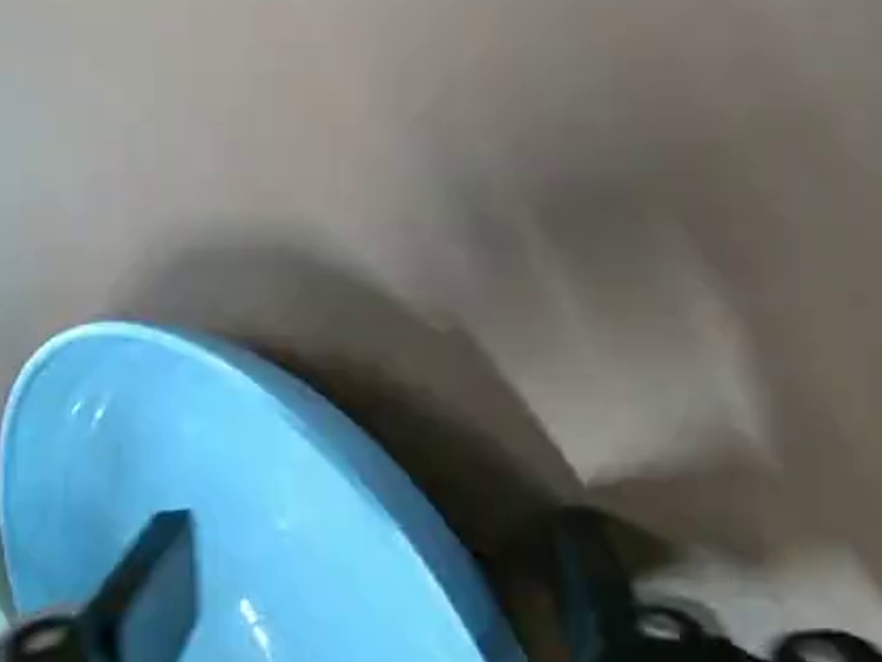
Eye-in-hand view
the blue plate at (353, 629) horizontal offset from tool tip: left 0.9 cm
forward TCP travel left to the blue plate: 2.3 cm
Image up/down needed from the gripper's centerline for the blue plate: down
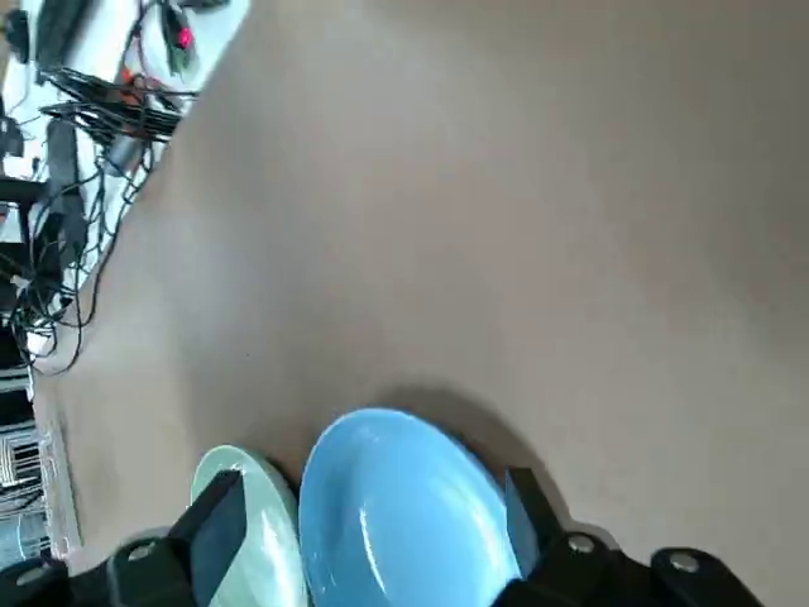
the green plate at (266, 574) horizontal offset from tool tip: left 10.9 cm
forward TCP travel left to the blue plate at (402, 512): 14.7 cm
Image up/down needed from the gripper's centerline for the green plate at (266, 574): down
